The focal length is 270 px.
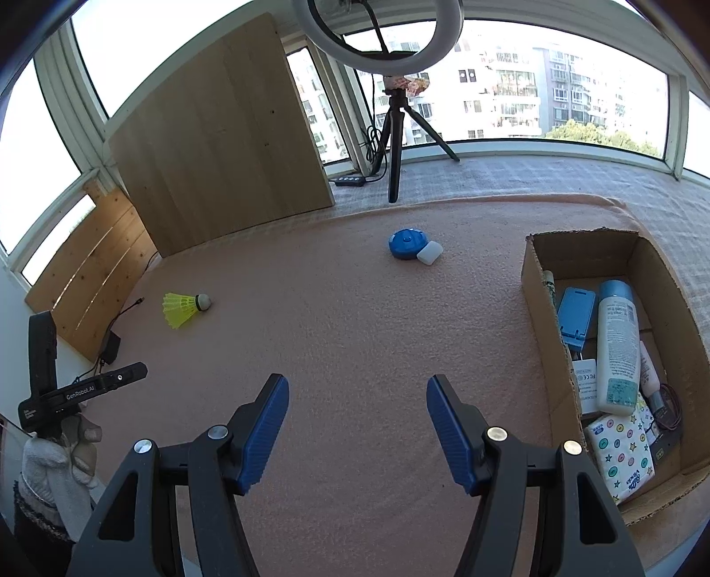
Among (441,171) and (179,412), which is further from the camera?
(441,171)

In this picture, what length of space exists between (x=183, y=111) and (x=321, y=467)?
643 mm

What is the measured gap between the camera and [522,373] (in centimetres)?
20.8

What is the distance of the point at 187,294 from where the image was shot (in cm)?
46.2

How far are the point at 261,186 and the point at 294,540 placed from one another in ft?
1.80

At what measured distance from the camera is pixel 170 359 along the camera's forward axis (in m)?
0.36

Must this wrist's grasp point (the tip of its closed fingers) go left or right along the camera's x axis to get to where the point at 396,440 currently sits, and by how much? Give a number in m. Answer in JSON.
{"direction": "right", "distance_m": 0.032}

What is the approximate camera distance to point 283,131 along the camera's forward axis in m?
0.39

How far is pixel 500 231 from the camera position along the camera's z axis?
31.9 cm

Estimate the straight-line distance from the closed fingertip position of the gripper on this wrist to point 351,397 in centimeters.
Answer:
12.7

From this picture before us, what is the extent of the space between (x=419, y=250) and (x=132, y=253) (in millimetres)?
813

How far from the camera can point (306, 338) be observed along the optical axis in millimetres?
307

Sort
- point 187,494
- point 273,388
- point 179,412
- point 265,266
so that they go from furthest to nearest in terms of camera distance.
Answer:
point 265,266 > point 179,412 > point 187,494 > point 273,388

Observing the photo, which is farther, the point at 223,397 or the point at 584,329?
the point at 223,397

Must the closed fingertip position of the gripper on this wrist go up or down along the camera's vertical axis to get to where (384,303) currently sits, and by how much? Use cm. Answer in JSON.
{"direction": "up", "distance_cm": 4.2}

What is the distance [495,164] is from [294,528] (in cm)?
63.3

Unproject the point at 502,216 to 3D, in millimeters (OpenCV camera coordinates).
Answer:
(207, -130, 335)

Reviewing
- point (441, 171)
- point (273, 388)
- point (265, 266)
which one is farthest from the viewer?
point (441, 171)

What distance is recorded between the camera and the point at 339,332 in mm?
299

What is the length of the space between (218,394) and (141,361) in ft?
0.82

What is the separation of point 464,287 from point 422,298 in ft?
0.16

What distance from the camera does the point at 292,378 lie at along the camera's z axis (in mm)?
279

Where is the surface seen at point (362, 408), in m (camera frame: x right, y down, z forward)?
(0.006, 0.090, 0.237)

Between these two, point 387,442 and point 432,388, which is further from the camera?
point 387,442

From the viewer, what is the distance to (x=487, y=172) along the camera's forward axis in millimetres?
423

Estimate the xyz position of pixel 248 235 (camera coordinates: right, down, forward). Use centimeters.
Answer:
(-22.3, -15.2, 52.3)

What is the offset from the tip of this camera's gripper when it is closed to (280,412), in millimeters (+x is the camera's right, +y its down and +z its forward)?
(-32, 5, -28)
